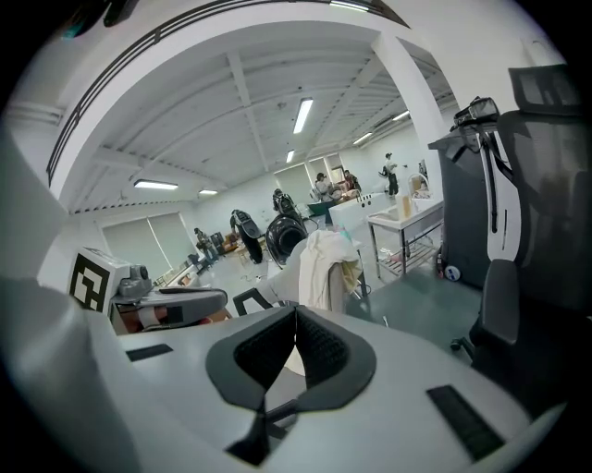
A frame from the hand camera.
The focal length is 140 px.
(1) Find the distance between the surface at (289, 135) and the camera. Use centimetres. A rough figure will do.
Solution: around 337 centimetres
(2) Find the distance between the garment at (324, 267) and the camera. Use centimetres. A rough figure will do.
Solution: around 29 centimetres
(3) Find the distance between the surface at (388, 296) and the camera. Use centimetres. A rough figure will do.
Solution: around 95 centimetres
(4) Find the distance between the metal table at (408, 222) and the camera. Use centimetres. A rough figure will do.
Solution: around 92 centimetres
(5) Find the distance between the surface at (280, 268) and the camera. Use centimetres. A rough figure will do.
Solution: around 105 centimetres
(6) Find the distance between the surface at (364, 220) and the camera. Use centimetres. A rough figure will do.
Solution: around 333 centimetres
